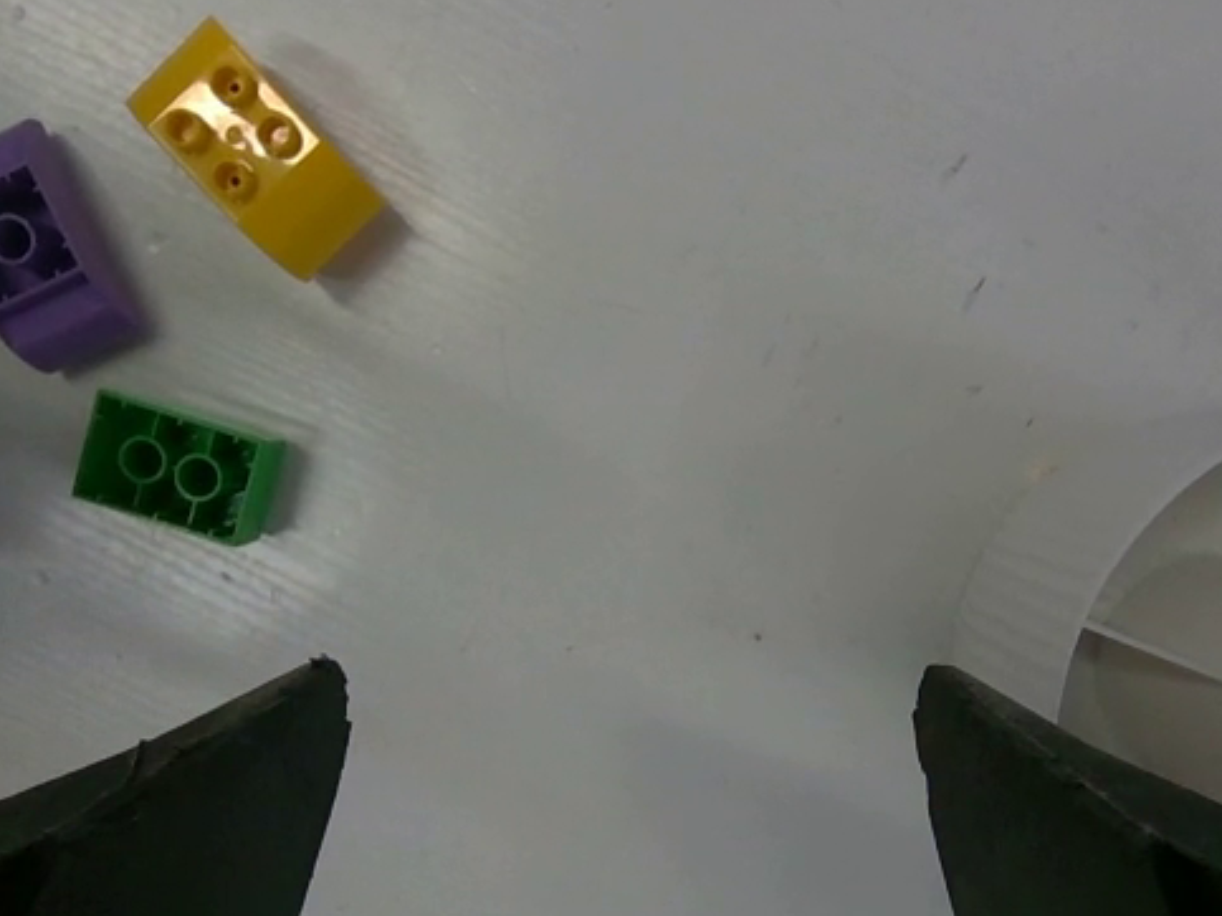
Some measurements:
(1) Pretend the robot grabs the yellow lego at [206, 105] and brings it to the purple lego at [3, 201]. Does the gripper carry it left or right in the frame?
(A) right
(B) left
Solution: B
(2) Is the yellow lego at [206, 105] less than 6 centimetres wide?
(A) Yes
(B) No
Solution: A
